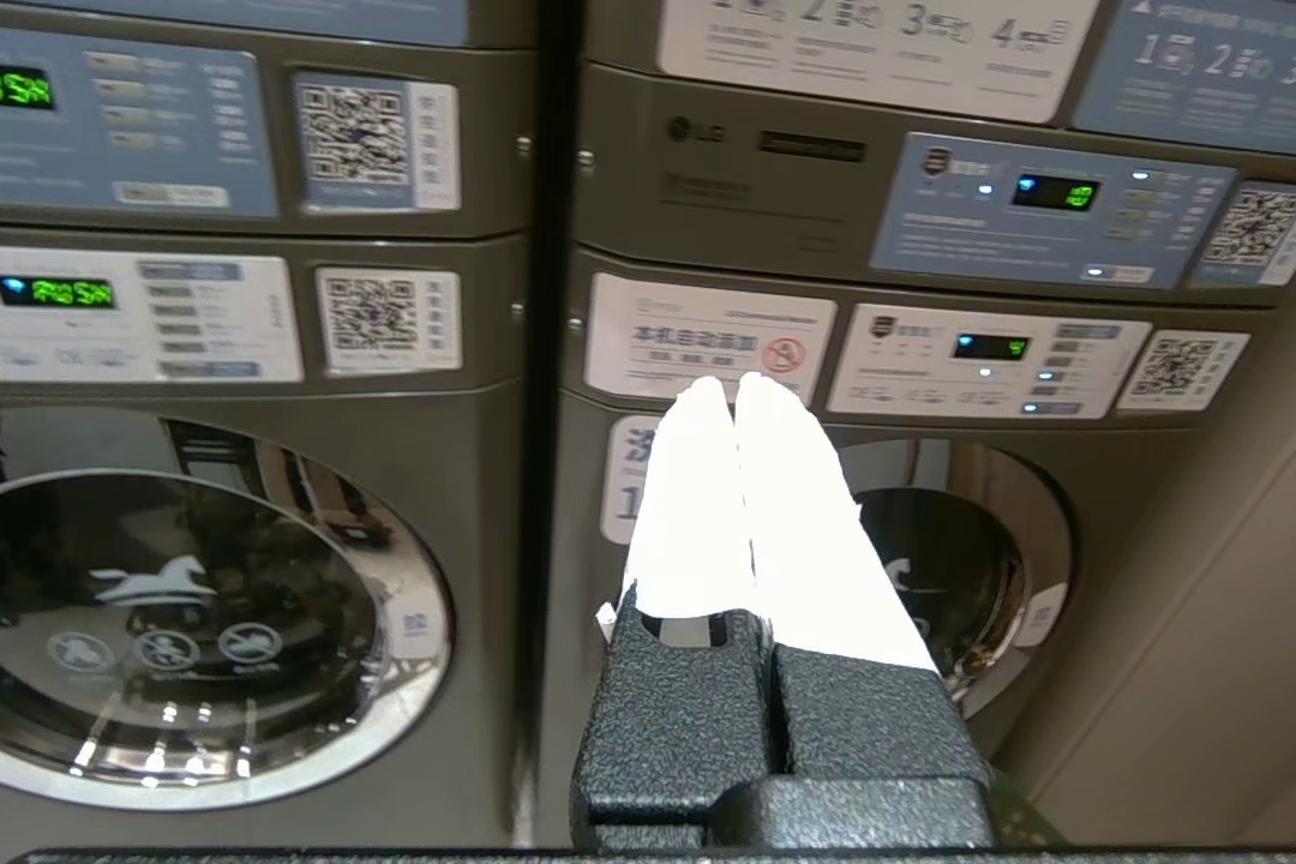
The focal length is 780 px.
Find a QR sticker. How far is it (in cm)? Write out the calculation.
Position in the image: (353, 115)
Opposite edges: (303, 131), (407, 137)
Apparent size = sqrt((407 - 303)**2 + (137 - 131)**2) = 104 px
True size ~ 6.5 cm
Distance = focal length * true size / apparent size = 780 * 6.5 / 104 = 48.8 cm
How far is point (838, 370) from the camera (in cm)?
65.6
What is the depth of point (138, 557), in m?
0.700
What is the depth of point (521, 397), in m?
0.701
